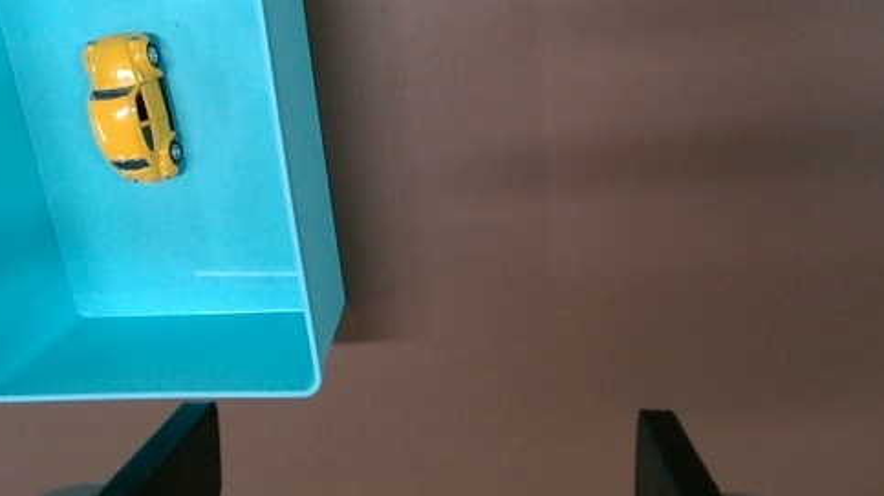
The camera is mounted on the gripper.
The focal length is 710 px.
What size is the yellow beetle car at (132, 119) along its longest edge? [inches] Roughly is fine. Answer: Somewhere around 4 in.
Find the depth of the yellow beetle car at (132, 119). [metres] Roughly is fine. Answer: 0.48 m or so.
